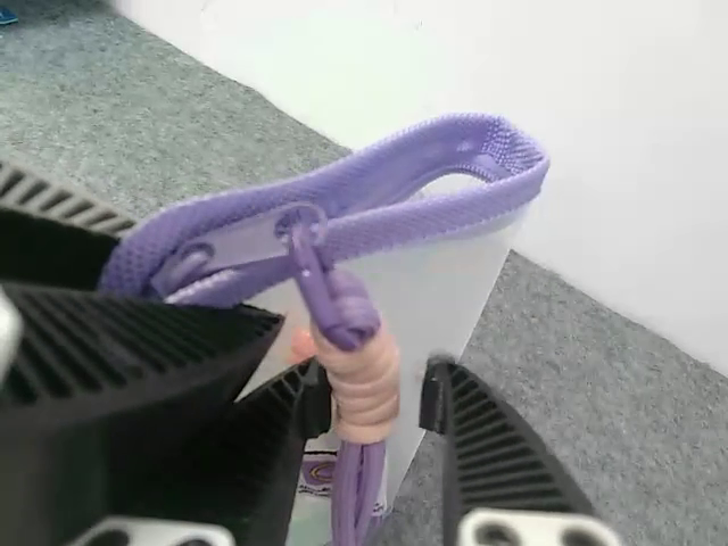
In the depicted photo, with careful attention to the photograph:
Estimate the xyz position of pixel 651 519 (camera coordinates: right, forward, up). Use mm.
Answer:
(174, 322, -154)

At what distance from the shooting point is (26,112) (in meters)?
0.39

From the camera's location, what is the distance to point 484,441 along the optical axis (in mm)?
100

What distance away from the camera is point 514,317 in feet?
1.31

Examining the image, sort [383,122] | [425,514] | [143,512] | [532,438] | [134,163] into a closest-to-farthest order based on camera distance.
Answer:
1. [143,512]
2. [532,438]
3. [425,514]
4. [134,163]
5. [383,122]

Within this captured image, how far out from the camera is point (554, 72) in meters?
0.36

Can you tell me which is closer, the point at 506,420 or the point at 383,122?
the point at 506,420

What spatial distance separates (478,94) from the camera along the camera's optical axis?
39.6 centimetres

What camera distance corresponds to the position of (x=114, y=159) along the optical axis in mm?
381

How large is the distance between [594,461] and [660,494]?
4.8cm

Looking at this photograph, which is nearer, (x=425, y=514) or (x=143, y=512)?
(x=143, y=512)

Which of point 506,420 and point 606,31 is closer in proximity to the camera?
point 506,420

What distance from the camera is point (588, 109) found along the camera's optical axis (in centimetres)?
36.8

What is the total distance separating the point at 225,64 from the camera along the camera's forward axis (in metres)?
0.49

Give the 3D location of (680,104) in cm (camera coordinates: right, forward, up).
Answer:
(20.2, 34.0, 11.2)

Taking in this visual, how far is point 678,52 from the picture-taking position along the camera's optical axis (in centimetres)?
32.5

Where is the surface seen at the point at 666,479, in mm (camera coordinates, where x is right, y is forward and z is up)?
(195, 344, -138)

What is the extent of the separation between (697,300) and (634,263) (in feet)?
0.18

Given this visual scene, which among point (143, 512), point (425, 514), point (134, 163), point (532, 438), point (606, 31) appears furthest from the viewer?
point (134, 163)

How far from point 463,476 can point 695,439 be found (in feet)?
1.20

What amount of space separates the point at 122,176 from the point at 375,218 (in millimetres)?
333

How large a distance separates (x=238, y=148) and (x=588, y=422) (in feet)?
1.12

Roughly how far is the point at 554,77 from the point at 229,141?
0.852ft
